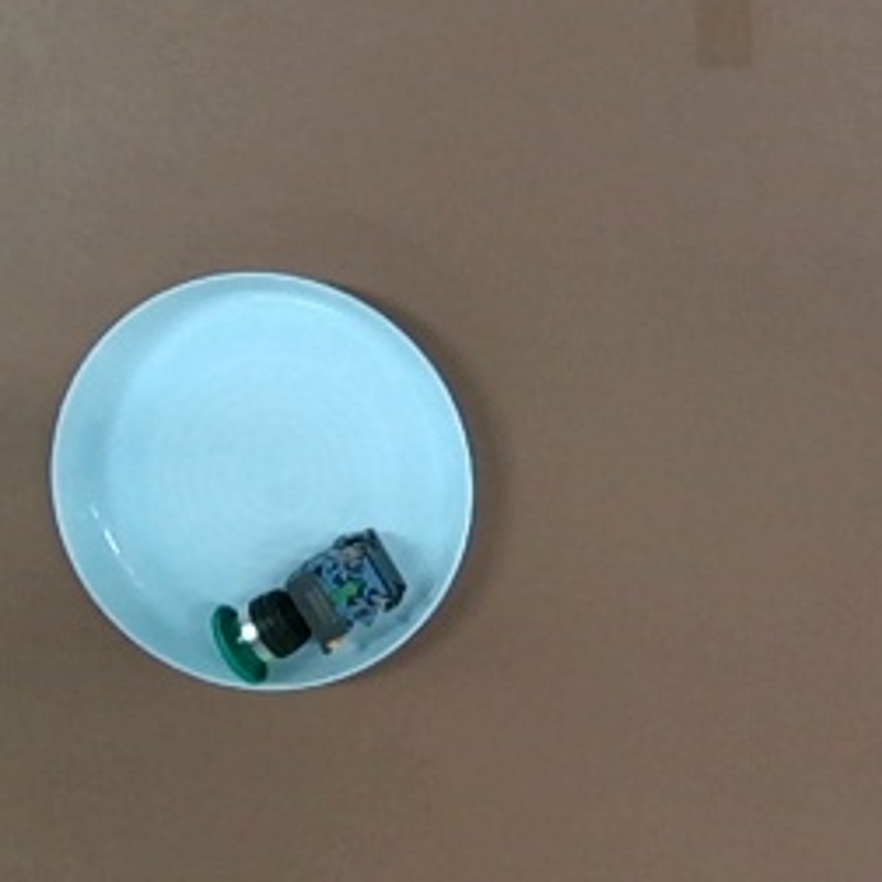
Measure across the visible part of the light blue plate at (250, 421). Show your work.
Physical span ≈ 18.5 cm
Edges: (54, 481), (470, 481)
Apparent span = 470 − 54 = 416 px
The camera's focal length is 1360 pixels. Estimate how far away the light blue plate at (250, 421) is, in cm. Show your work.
Depth = focal length × physical span ÷ apparent span = 1360 × 18.5 ÷ 416 = 60.5 cm
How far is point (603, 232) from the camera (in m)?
0.59
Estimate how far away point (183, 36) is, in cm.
58.4
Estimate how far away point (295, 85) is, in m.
0.59
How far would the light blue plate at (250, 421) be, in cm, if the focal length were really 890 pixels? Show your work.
Depth = focal length × physical span ÷ apparent span = 890 × 18.5 ÷ 416 = 39.6 cm
